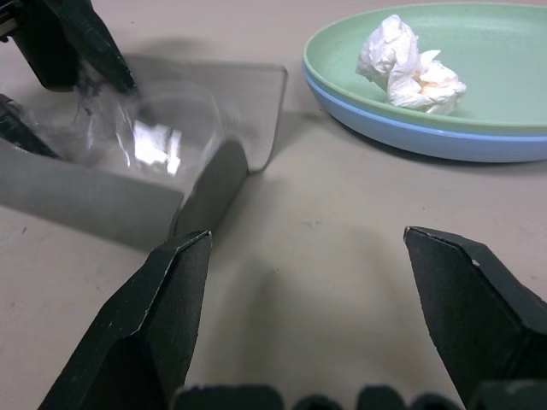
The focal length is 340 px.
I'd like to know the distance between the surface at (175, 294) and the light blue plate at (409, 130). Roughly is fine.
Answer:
About 125 mm
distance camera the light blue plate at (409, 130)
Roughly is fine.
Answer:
About 149 mm
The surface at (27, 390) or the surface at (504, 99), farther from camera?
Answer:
The surface at (504, 99)
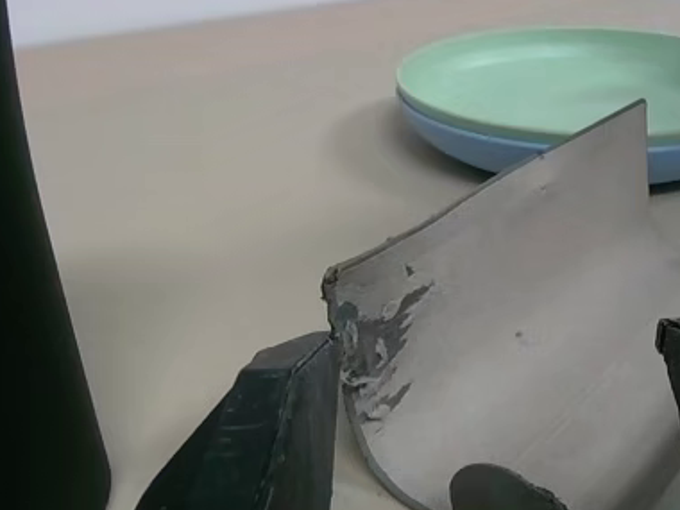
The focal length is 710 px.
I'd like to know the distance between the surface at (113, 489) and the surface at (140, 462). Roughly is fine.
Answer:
About 8 mm
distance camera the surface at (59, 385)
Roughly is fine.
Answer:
About 144 mm
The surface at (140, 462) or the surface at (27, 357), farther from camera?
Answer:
The surface at (140, 462)
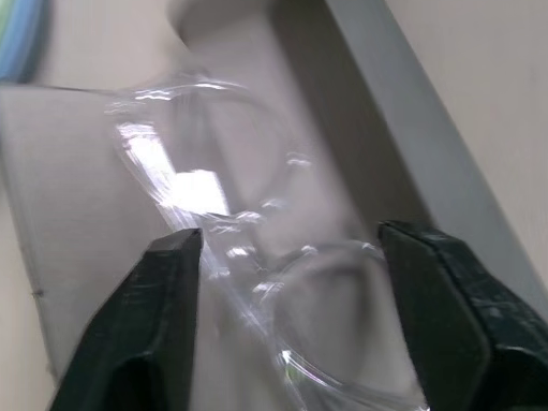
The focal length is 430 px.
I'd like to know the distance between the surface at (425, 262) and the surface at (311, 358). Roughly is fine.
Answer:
About 49 mm
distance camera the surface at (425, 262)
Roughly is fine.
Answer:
About 83 mm
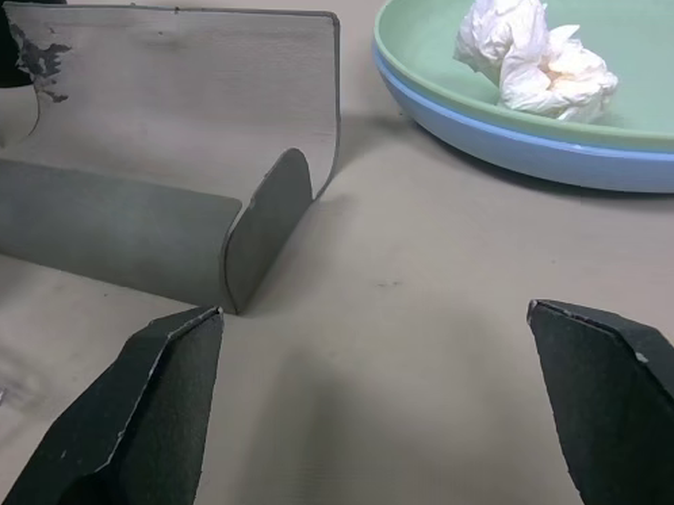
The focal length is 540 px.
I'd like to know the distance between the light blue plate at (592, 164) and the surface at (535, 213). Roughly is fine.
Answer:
About 23 mm
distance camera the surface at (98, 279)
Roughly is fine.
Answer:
About 161 mm
